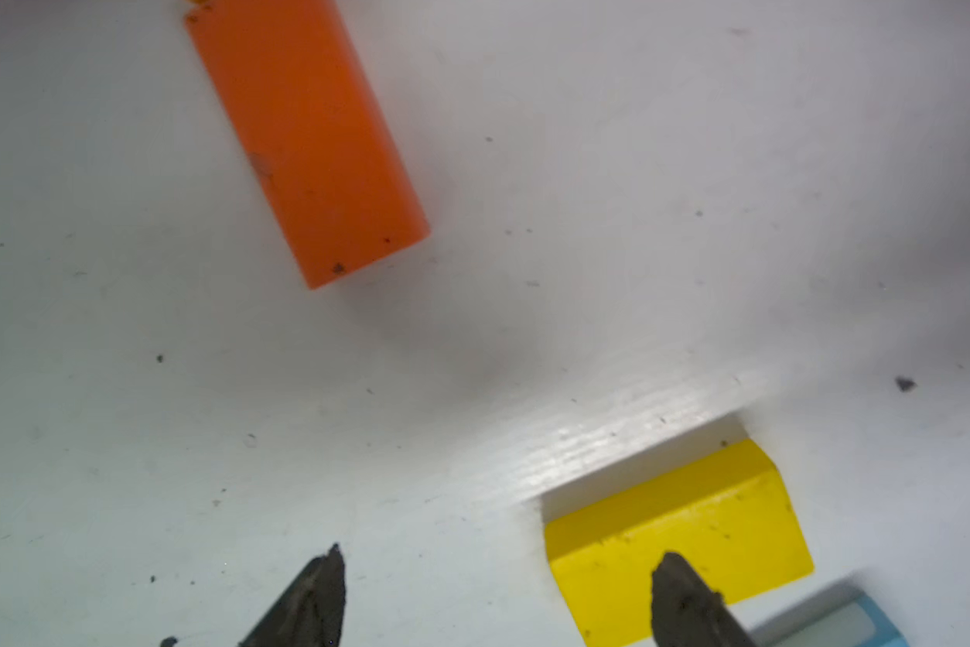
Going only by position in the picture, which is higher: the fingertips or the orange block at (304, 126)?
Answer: the orange block at (304, 126)
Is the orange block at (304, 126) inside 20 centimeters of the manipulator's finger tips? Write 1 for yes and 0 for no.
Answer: 1
